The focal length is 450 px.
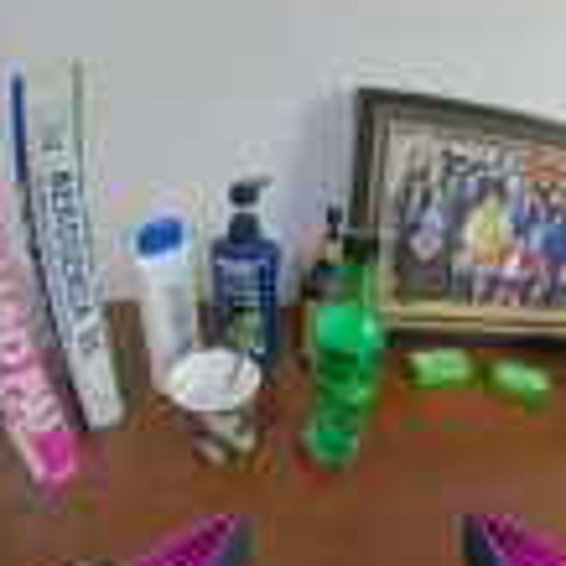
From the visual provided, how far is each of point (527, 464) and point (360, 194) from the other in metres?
0.397

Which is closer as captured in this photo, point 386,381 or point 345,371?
point 345,371

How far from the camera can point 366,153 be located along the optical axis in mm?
564

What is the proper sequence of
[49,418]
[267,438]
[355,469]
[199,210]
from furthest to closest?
[199,210]
[267,438]
[355,469]
[49,418]

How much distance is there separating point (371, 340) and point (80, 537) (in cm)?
34.3

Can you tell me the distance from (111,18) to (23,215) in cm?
36.5

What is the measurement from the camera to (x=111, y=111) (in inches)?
24.08

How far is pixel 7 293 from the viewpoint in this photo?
1.100 feet

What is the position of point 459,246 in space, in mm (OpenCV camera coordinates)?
(245, -56, 606)

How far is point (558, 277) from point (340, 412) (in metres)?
0.438

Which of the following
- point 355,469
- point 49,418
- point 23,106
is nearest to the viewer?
point 23,106

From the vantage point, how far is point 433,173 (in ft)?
1.902

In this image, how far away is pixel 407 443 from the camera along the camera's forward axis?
48.0cm

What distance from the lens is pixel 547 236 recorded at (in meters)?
0.590

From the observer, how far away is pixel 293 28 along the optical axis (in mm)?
551

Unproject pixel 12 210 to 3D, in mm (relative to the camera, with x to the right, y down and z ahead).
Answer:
(-478, -142, 683)

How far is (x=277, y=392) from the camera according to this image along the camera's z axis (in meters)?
0.563

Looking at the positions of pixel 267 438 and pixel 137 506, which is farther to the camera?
pixel 267 438

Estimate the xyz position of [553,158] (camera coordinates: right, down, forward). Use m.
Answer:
(0.374, -0.193, 0.552)

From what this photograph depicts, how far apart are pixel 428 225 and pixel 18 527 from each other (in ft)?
2.071

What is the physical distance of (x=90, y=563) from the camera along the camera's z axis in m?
0.340

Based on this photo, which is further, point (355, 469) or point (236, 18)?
point (236, 18)

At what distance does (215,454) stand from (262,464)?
0.053m
